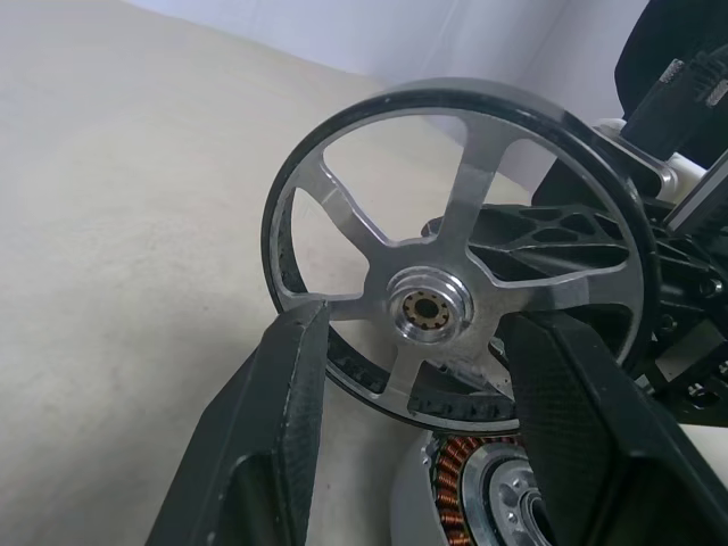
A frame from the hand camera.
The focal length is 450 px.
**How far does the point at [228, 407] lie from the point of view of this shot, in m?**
0.06 metres

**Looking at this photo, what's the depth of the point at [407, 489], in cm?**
13 centimetres

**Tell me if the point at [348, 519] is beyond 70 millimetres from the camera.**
yes

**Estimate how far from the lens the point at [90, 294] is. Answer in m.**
0.15 metres

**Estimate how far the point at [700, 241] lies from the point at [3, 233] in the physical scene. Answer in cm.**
22 centimetres

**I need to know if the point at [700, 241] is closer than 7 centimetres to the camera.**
no

